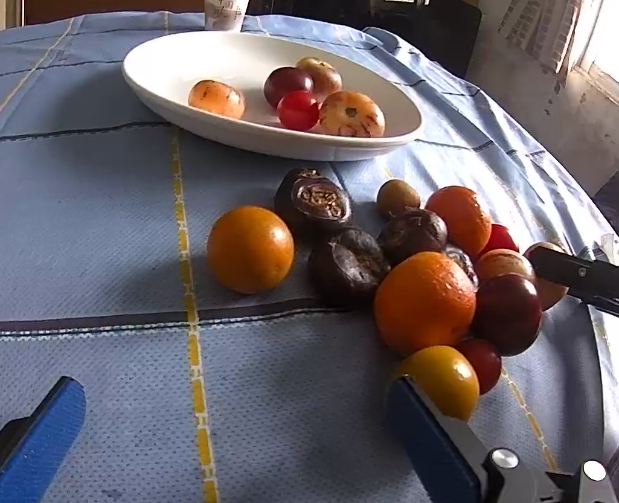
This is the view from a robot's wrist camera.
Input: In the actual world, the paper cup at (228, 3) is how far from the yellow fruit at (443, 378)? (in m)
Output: about 0.525 metres
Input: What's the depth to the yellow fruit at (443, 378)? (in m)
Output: about 0.123 metres
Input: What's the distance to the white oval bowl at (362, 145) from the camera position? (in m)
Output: about 0.221 metres
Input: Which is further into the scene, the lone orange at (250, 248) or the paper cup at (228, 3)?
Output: the paper cup
